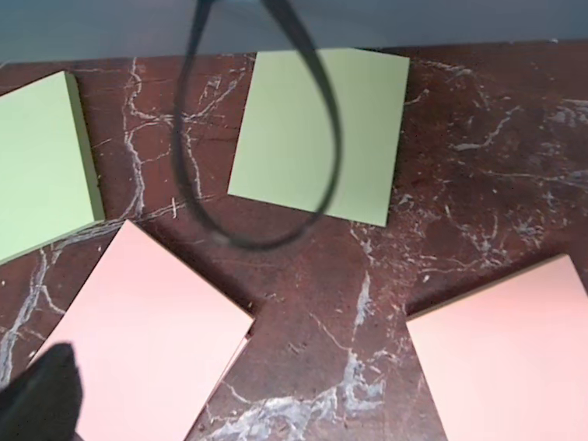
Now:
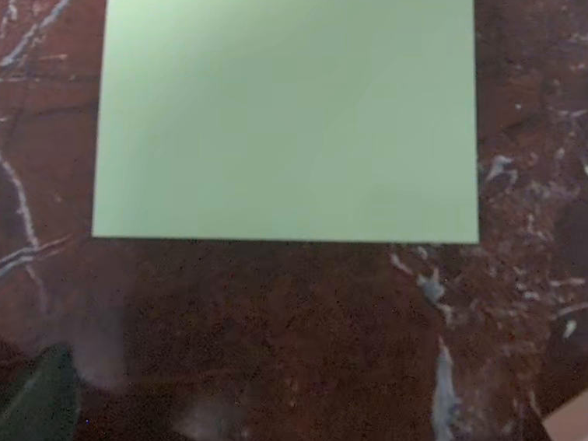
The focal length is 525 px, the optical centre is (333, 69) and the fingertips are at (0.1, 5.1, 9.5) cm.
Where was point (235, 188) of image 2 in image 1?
[288, 185]
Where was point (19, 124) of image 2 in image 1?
[201, 142]
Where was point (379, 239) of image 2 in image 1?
[345, 219]
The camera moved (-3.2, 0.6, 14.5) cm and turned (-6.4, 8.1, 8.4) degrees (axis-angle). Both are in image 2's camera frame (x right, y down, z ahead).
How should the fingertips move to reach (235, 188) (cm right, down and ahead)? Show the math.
Match in image 1: (288, 185)
Lens distortion: small, but non-square pixels can throw off triangulation
Estimated depth: about 11.2 cm
Right of the camera = (x - centre x) * depth / focal length = (235 - 333) * 11.2 / 525 = -2.1 cm
Down from the camera = (y - centre y) * depth / focal length = (188 - 69) * 11.2 / 525 = 2.5 cm
Offset = (right, down, depth) - fingertips = (-2.1, 2.5, 11.2) - (0.1, 5.1, 9.5) = (-2.2, -2.6, 1.7) cm
Between the fingers? no
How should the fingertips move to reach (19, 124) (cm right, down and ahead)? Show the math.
Match in image 1: (201, 142)
Lens distortion: small
Corrected for the turn = (201, 142) rotated by (6.4, -8.1, -8.4) degrees = (129, 110)
Shift in x = 129 - 19 = 110 px
Pixels from centre = 129 - 333 = -204 px
Depth = (focal length * move right - pixels from centre * move ahead) / shift = (525 * (-3.2) - (-204) * 14.5) / 110 = (-1680 - (-2958)) / 110 = 1278 / 110 = 11.6 cm
Right of the camera = (x - centre x) * depth / focal length = (19 - 333) * 11.6 / 525 = -6.9 cm
Down from the camera = (y - centre y) * depth / focal length = (124 - 69) * 11.6 / 525 = 1.2 cm
Offset = (right, down, depth) - fingertips = (-6.9, 1.2, 11.6) - (0.1, 5.1, 9.5) = (-7.0, -3.9, 2.1) cm
Between the fingers? no
